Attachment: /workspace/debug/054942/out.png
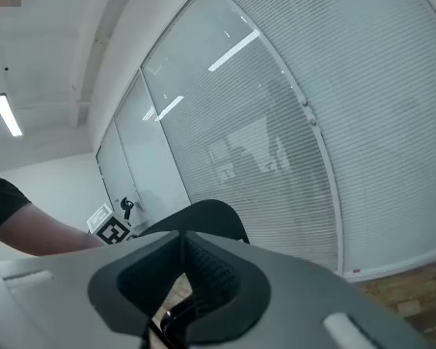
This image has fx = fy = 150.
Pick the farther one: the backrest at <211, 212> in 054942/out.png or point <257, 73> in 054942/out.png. point <257, 73> in 054942/out.png
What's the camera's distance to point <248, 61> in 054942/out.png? approx. 827 mm
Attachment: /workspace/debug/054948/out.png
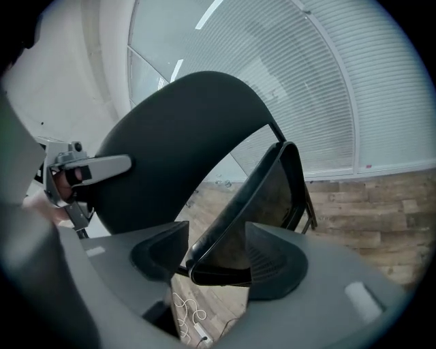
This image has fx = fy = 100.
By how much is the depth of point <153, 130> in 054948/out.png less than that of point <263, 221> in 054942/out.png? 983 mm
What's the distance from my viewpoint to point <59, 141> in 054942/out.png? approx. 2115 mm
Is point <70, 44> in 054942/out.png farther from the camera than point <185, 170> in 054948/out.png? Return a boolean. true
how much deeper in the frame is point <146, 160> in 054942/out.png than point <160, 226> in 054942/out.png approx. 1319 mm
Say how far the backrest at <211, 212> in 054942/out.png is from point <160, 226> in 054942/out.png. approx. 187 mm
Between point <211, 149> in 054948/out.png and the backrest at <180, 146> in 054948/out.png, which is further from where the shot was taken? point <211, 149> in 054948/out.png
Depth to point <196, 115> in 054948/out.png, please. approx. 178 mm
